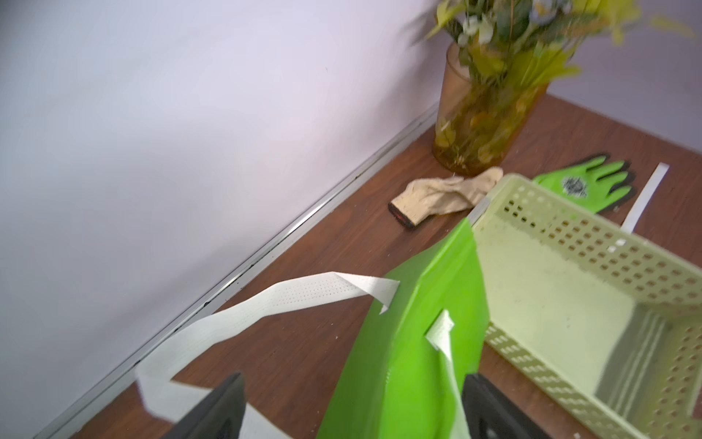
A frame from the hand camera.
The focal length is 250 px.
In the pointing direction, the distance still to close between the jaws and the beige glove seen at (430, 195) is 37.1 cm.
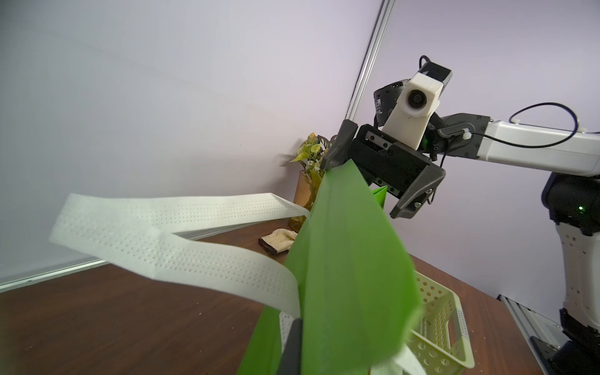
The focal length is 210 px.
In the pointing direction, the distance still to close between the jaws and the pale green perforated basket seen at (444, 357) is 10.0 cm.
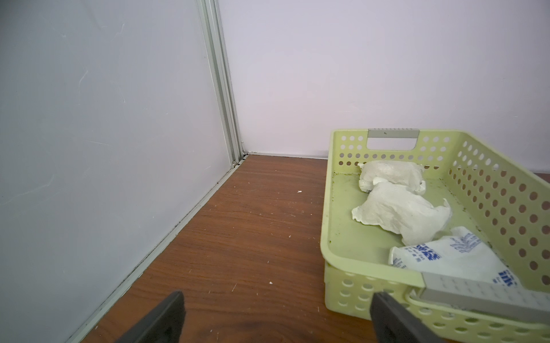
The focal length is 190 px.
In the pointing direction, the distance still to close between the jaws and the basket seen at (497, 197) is 14.6 cm.
